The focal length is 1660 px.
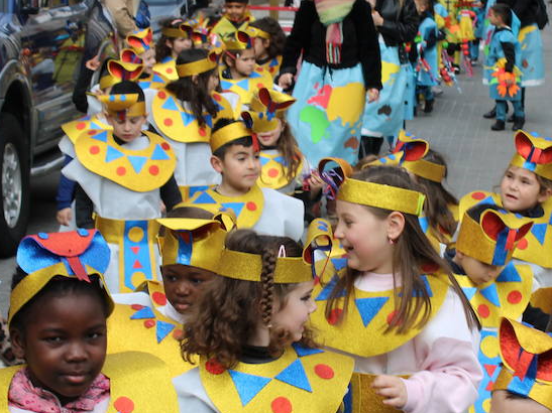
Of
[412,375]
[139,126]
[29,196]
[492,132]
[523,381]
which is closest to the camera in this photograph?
[523,381]

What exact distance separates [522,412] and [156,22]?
14219 mm

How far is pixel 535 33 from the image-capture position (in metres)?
18.5

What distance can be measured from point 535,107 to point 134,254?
41.2 ft

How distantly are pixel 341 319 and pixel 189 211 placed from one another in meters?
0.78

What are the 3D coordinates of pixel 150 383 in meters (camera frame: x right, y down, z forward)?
(-0.26, 0.37, 3.51)

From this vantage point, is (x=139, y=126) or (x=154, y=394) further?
(x=139, y=126)

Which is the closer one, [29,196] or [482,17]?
[29,196]

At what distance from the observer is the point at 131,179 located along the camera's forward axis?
26.3ft

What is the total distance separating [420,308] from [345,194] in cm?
45

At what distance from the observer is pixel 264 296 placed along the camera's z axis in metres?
4.03

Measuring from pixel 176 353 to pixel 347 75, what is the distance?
772cm

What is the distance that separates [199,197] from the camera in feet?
24.1

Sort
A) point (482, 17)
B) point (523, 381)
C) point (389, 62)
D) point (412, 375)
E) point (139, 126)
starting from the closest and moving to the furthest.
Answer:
point (523, 381)
point (412, 375)
point (139, 126)
point (389, 62)
point (482, 17)

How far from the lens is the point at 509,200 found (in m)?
6.65

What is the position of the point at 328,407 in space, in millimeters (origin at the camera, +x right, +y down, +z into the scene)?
(127, 487, 4009)

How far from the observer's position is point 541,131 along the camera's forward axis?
57.8 ft

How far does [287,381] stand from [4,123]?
283 inches

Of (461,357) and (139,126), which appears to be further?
(139,126)

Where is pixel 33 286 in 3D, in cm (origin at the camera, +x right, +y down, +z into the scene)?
(-50, 16, 341)

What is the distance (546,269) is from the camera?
6.66 metres

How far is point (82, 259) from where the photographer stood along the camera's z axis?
3592 millimetres

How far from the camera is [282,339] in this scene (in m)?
4.07
